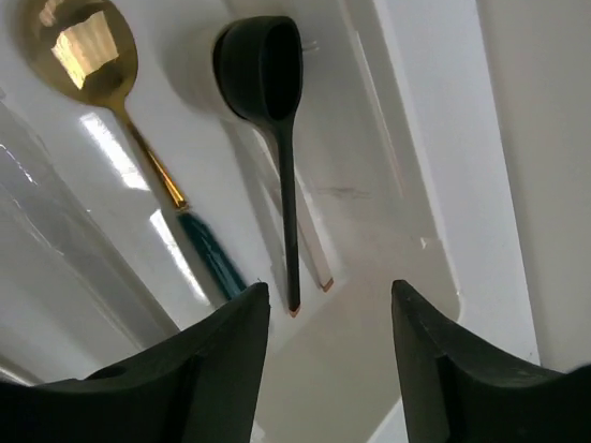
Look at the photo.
Suppose the gold spoon near (77,39) is slid to the left in the camera's view while the gripper stays still. Relative to the gripper, is the gold spoon near (77,39) moving away from it or toward it?
Away from it.

If a robot asked for the leftmost of the black spoon near (259,53) and the gold spoon near (77,39) picked the black spoon near (259,53), did it make a mistake?
Yes.

